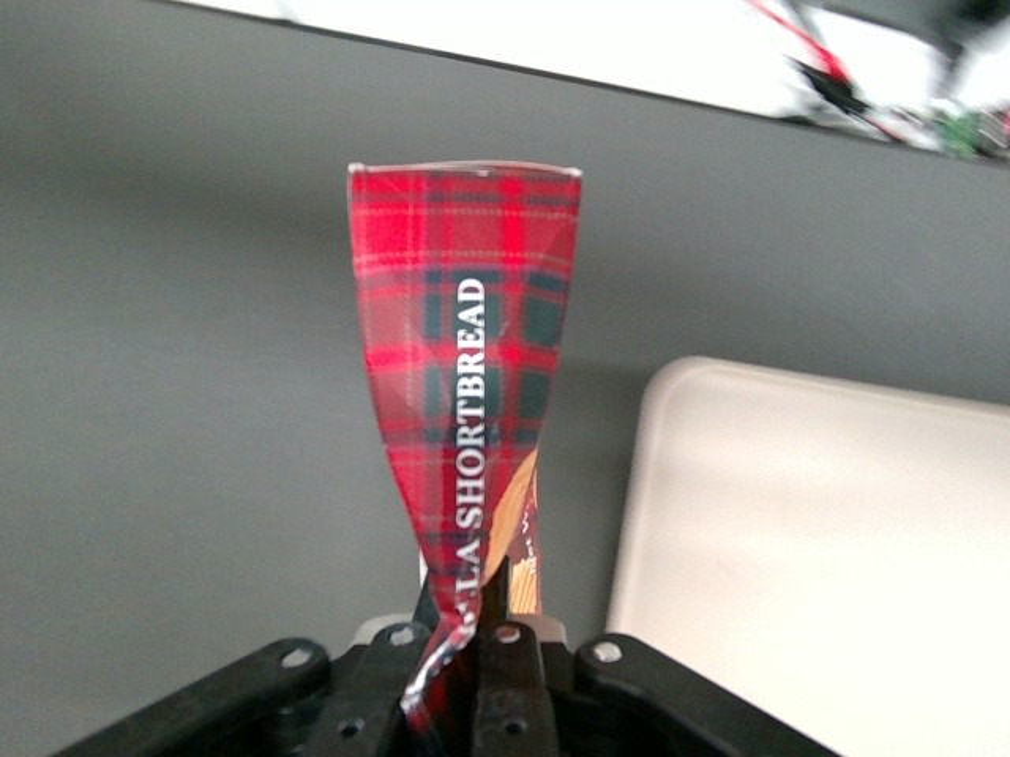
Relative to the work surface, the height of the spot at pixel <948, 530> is 0 mm.
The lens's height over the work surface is 378 mm.
